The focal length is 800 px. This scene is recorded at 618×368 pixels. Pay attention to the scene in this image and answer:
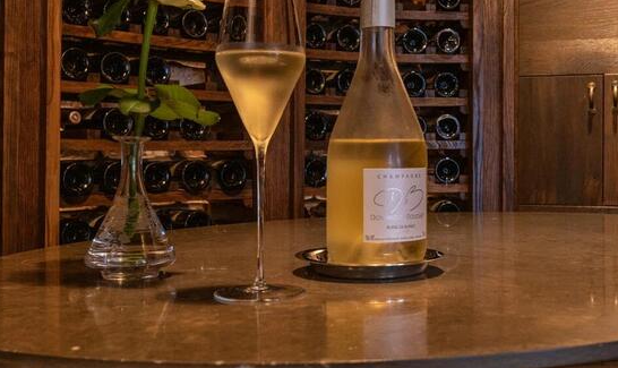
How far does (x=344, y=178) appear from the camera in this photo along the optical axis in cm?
103

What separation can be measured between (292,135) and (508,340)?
279 cm

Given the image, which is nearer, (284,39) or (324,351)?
(324,351)

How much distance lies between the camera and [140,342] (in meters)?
0.74

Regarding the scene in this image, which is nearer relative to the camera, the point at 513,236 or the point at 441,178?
the point at 513,236

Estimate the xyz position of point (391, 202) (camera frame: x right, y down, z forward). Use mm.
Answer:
(104, 23, 1007)

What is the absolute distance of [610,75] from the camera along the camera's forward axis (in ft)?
11.6

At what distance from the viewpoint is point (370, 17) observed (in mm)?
1041

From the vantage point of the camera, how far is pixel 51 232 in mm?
2783

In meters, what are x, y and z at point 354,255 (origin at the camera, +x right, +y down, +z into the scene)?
(0.06, 0.09, 1.05)

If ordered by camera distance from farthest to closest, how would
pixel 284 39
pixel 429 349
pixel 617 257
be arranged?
pixel 617 257, pixel 284 39, pixel 429 349

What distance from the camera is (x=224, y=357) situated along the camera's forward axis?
0.68 meters

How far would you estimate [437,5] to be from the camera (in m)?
3.76

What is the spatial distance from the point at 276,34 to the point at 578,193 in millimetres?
2964

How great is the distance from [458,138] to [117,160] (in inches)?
62.8

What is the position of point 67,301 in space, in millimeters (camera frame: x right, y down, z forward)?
(-273, 133, 948)

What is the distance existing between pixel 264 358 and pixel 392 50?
56 centimetres

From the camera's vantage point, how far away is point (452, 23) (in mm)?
3812

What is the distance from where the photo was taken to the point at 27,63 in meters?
2.72

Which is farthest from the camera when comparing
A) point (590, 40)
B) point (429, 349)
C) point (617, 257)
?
point (590, 40)

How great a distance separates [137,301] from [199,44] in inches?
94.8

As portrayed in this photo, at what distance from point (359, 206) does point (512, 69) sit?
114 inches

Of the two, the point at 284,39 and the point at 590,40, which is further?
the point at 590,40
